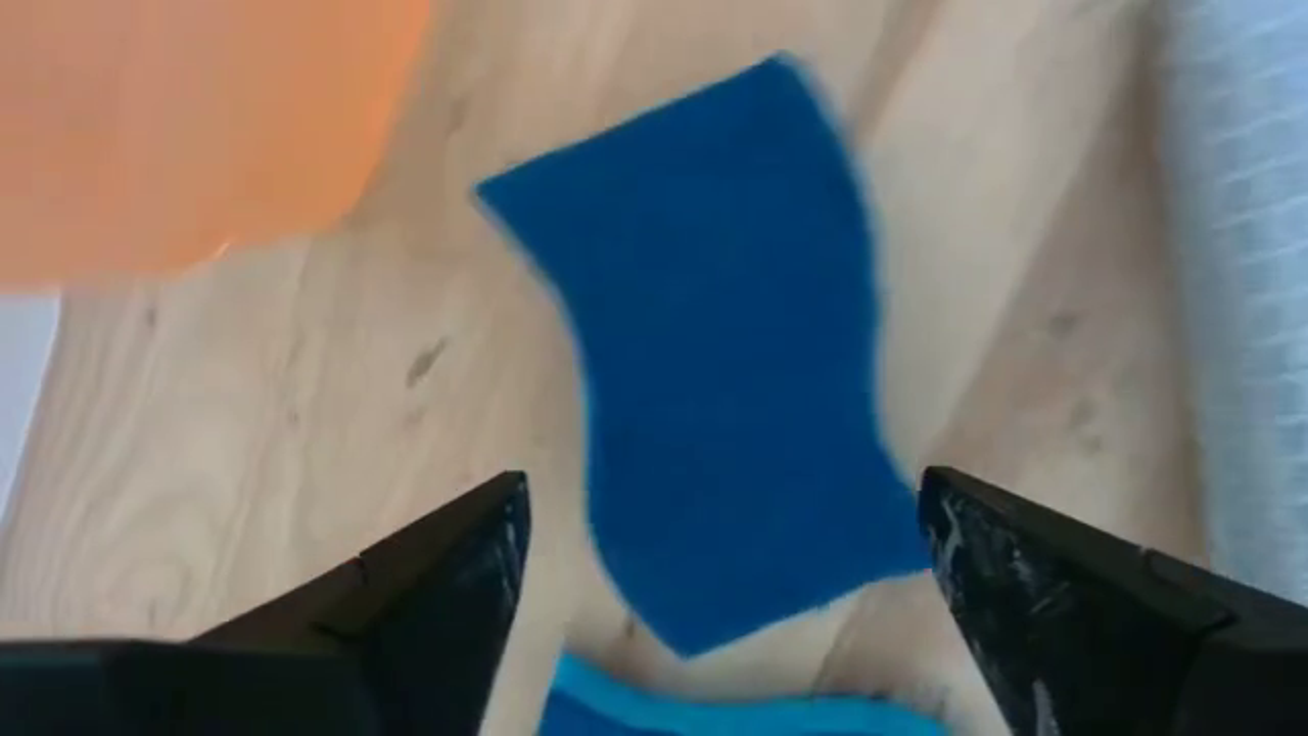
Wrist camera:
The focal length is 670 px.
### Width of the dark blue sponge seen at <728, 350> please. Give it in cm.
about 6.6cm

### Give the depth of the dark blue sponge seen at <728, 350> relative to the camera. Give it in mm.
about 144mm

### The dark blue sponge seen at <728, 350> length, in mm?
about 116mm

